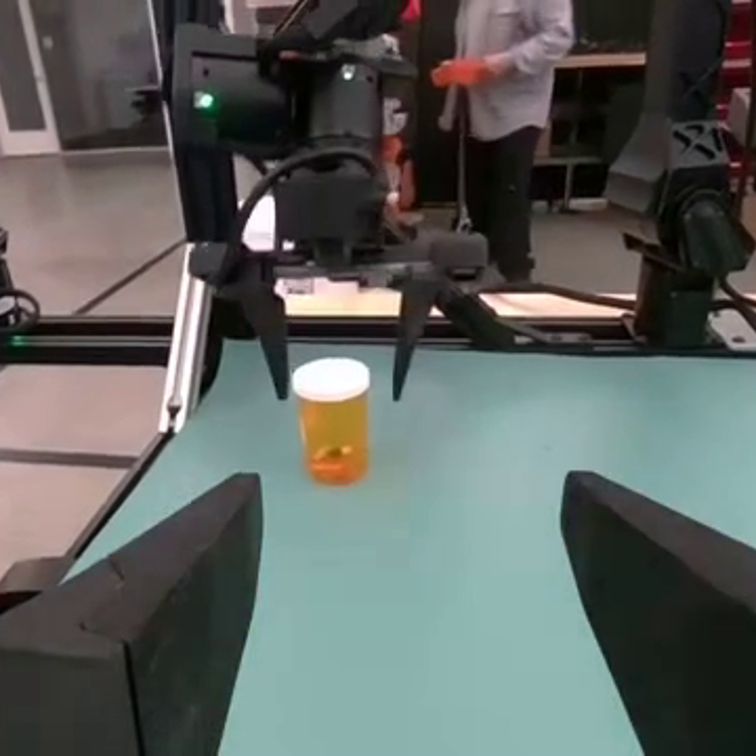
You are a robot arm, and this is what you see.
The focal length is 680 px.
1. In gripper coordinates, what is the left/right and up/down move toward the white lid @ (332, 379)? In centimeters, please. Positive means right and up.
(-1.9, -8.3)
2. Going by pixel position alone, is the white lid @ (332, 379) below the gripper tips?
no
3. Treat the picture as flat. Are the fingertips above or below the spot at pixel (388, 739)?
above
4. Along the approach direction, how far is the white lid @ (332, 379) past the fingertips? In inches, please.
10.9
